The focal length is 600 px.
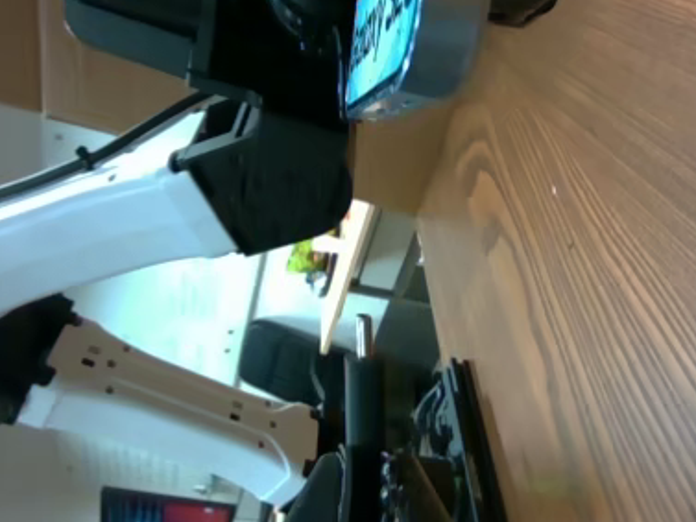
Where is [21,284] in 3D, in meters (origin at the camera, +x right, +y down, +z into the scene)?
(-0.169, 0.013, 0.316)

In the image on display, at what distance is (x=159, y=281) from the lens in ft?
8.716

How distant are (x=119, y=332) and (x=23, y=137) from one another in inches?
36.17

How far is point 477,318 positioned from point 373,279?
185.9 centimetres

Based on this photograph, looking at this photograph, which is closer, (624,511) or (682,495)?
(682,495)

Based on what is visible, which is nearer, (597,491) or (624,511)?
(624,511)

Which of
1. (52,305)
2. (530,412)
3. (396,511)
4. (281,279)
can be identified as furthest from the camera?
(281,279)

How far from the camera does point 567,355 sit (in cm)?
41.4

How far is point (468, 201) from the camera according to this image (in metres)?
0.704

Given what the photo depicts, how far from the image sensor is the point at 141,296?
2683 mm

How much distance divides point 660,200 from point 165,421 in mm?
340

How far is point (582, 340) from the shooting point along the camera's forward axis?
0.400 meters

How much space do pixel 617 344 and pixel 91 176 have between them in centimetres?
31.0

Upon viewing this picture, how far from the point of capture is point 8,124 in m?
2.425

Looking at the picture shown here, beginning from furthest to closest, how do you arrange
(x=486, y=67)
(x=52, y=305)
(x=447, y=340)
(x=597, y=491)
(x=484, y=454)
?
(x=486, y=67)
(x=447, y=340)
(x=484, y=454)
(x=52, y=305)
(x=597, y=491)

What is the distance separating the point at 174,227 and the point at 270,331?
247.9cm

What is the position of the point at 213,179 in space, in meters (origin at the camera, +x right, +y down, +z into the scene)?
(-0.057, -0.035, 0.259)

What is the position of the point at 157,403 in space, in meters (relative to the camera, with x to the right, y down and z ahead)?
(-0.124, 0.093, 0.395)

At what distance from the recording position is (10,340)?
0.361 m

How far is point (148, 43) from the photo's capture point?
0.236 meters

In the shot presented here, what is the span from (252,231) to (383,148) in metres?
0.632

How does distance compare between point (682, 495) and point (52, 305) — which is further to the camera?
point (52, 305)

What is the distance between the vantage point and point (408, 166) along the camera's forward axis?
0.895 m
